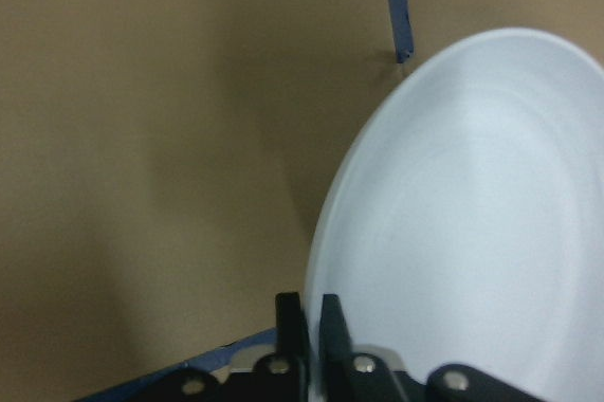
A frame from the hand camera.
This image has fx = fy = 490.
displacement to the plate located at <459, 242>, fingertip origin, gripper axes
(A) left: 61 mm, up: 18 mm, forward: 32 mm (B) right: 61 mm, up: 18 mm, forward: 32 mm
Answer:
B
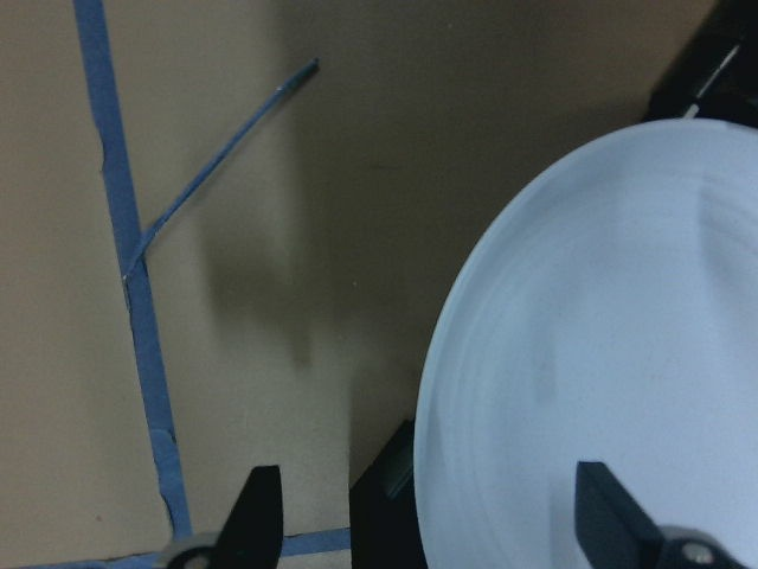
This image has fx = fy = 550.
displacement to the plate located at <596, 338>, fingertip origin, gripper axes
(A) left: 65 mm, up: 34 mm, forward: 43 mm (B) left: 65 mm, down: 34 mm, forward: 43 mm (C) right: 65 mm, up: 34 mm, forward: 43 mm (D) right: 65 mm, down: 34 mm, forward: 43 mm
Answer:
C
